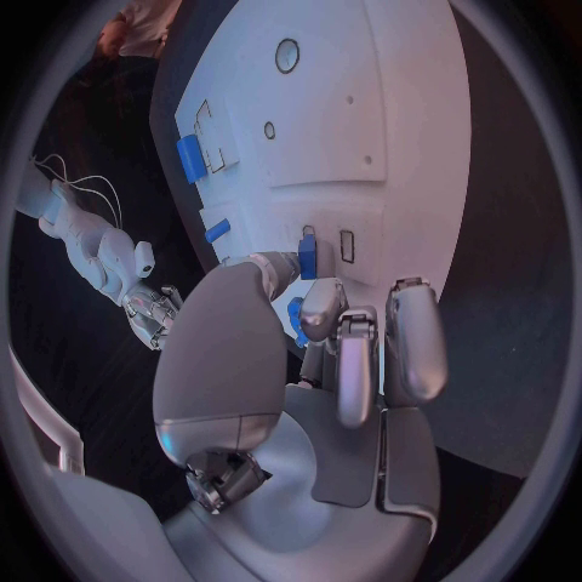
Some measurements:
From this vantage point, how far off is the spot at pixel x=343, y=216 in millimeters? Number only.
114
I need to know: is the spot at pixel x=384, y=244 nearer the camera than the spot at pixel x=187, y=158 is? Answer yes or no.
yes
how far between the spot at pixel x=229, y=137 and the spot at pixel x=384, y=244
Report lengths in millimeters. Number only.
174
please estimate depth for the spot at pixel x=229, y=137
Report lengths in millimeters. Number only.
142
